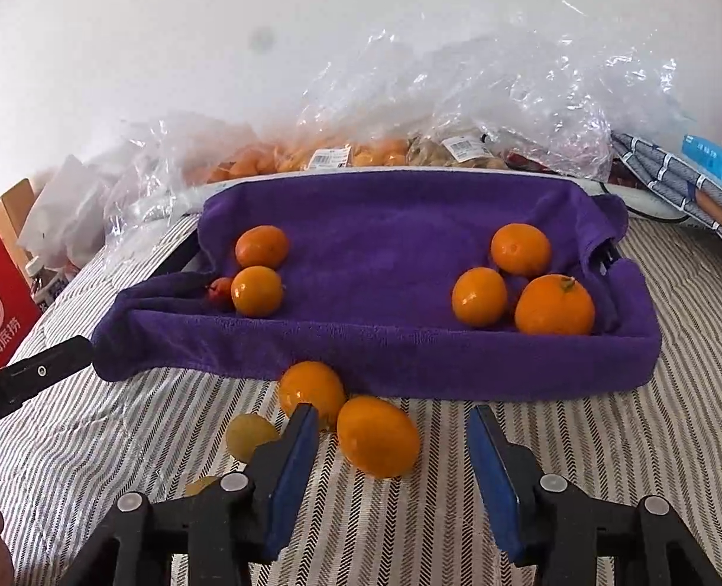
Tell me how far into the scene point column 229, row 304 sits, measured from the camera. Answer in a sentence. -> The range from the camera to point column 229, row 304 is 9.4 inches.
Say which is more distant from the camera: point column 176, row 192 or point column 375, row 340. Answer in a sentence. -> When point column 176, row 192 and point column 375, row 340 are compared by camera distance, the farther is point column 176, row 192.
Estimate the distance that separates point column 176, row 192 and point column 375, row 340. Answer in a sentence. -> The real-world distance between point column 176, row 192 and point column 375, row 340 is approximately 13.4 inches.
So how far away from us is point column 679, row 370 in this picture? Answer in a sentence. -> In this image, the depth of point column 679, row 370 is roughly 6.0 inches.
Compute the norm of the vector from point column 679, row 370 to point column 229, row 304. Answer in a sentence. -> The distance from point column 679, row 370 to point column 229, row 304 is 11.6 inches.
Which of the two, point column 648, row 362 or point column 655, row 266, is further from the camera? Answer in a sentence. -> Checking point column 648, row 362 against point column 655, row 266, the farther from the camera turns out to be point column 655, row 266.
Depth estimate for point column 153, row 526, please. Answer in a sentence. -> Seen from the camera, point column 153, row 526 lies at a depth of 2.4 inches.
